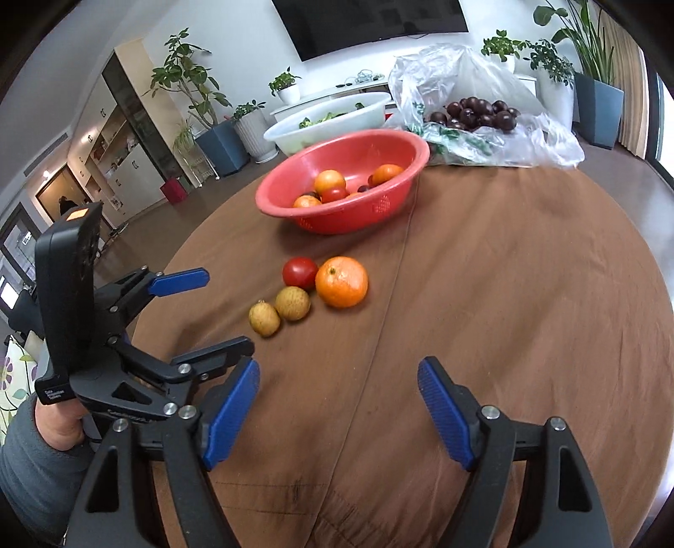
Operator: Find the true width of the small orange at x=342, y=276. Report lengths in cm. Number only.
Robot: 3.9
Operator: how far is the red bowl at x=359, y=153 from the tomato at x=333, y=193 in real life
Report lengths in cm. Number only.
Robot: 9.6
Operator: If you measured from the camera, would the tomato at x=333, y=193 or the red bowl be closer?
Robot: tomato
